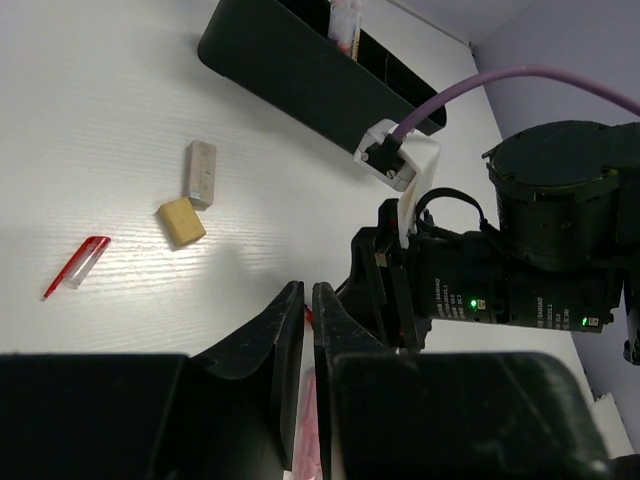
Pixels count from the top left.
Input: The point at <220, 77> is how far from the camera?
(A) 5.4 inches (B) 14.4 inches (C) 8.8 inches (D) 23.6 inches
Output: (B) 14.4 inches
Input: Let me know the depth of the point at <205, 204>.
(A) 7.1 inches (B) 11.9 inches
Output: (B) 11.9 inches
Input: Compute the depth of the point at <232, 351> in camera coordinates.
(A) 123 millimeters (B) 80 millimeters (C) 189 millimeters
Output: (B) 80 millimeters
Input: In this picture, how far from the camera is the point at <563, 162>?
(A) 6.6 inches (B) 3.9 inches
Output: (A) 6.6 inches
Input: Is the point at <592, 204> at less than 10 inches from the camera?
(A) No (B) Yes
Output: (B) Yes
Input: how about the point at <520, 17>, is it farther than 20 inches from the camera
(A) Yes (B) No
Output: (A) Yes
